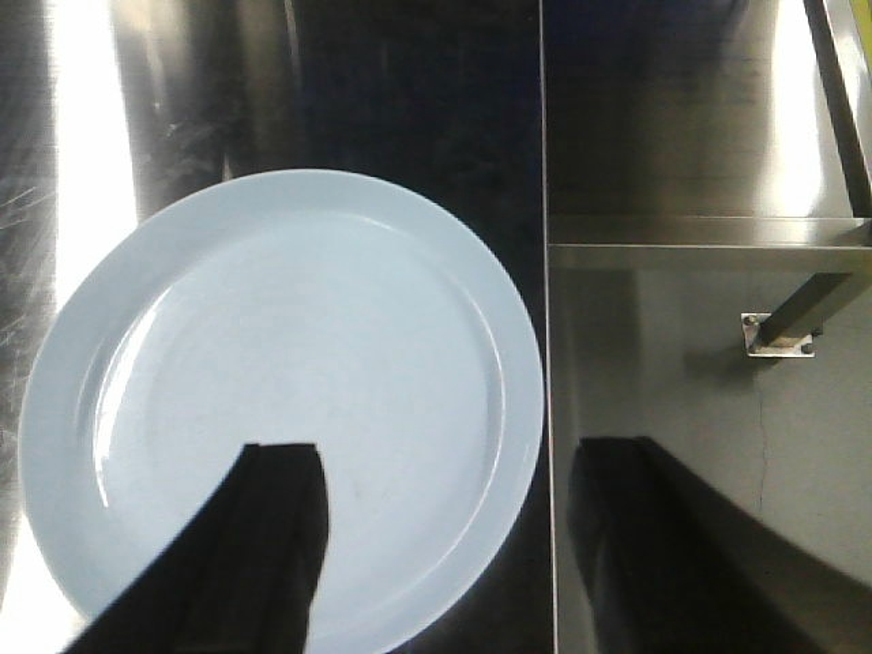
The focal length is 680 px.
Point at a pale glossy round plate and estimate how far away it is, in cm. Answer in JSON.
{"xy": [319, 307], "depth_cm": 27.4}
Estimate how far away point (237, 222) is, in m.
0.28
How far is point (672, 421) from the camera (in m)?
1.02
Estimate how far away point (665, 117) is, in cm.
81.4
